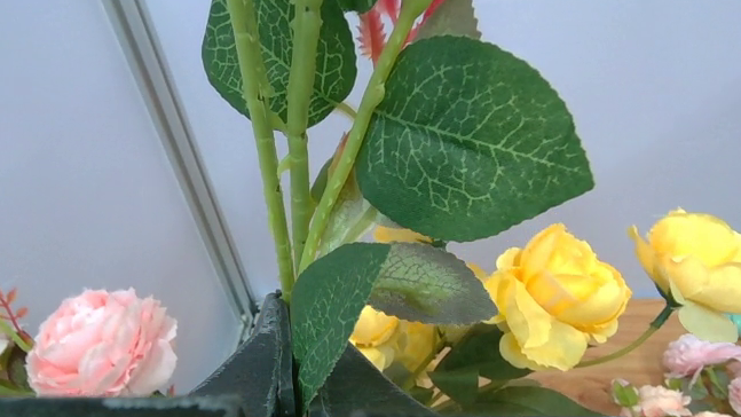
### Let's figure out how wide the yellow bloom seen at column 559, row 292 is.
Around 5.4 centimeters.

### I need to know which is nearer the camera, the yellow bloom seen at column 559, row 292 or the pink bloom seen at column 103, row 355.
The yellow bloom.

